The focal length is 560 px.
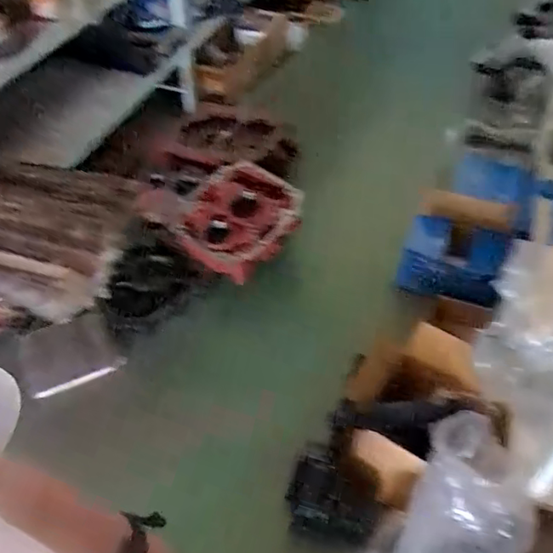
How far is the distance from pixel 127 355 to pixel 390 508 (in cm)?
82.8

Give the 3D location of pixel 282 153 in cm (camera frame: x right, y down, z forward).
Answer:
(2.4, -45.7, 209.7)

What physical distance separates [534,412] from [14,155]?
57.52 inches

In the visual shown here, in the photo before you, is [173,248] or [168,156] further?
[168,156]

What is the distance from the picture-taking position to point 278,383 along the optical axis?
1.660 m

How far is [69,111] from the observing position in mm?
1627

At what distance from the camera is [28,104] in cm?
160.1

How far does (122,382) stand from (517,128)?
67.06 inches

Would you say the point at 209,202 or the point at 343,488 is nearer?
the point at 343,488

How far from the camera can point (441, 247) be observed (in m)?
1.809

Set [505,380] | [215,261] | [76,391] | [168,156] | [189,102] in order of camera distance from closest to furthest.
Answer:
1. [505,380]
2. [76,391]
3. [215,261]
4. [168,156]
5. [189,102]

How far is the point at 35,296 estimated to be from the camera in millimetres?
1340

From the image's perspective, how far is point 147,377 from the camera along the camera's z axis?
5.361ft

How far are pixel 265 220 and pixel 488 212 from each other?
2.296 feet

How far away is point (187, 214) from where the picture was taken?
1.787 metres

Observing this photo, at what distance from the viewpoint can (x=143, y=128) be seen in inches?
82.18

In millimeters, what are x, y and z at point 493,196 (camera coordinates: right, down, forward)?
(735, -269, 1909)

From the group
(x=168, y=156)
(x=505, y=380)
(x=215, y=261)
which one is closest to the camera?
(x=505, y=380)

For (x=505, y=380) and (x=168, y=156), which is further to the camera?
(x=168, y=156)

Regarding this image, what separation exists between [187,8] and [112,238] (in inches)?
45.56

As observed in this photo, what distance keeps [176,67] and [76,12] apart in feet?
2.714

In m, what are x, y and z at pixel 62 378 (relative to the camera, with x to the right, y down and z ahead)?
(-0.603, 0.286, 1.591)

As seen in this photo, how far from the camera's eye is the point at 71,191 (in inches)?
60.40
